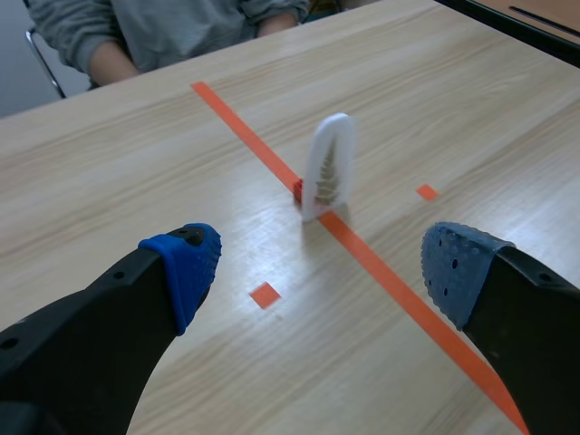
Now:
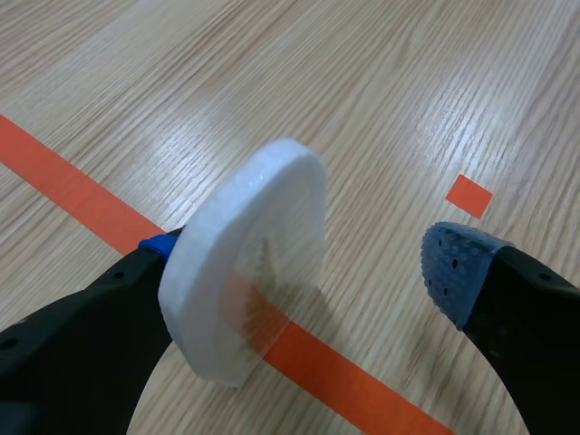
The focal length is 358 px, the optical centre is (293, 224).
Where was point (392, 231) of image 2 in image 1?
[388, 195]
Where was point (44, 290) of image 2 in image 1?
[240, 176]
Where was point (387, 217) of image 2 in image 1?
[388, 189]
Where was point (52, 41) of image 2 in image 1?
[264, 93]
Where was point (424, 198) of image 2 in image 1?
[408, 187]
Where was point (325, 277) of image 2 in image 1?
[353, 202]
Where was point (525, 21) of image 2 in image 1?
[490, 132]
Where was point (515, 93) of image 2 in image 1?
[471, 160]
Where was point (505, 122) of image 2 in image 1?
[460, 169]
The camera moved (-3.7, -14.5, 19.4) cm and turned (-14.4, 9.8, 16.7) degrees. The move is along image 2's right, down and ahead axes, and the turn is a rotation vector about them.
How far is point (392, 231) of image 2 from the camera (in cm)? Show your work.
Match in image 1: (388, 195)
Lens distortion: small
Corrected for the turn = (388, 195) rotated by (14.4, -9.8, -16.7) degrees = (303, 85)
Shift in y = 85 - 231 = -146 px
Pixels from centre = 85 - 224 = -139 px
Depth = (focal length * move down - pixels from centre * move ahead) / shift = (358 * (-14.5) - (-139) * 19.4) / (-146) = (-5191 - (-2696.6)) / (-146) = -2494.4 / (-146) = 17.1 cm
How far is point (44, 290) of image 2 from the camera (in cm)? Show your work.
Match in image 1: (240, 176)
Lens distortion: small
Corrected for the turn = (240, 176) rotated by (14.4, -9.8, -16.7) degrees = (143, 105)
Shift in y = 105 - 290 = -185 px
Pixels from centre = 105 - 224 = -119 px
Depth = (focal length * move down - pixels from centre * move ahead) / shift = (358 * (-14.5) - (-119) * 19.4) / (-185) = (-5191 - (-2308.6)) / (-185) = -2882.4 / (-185) = 15.6 cm
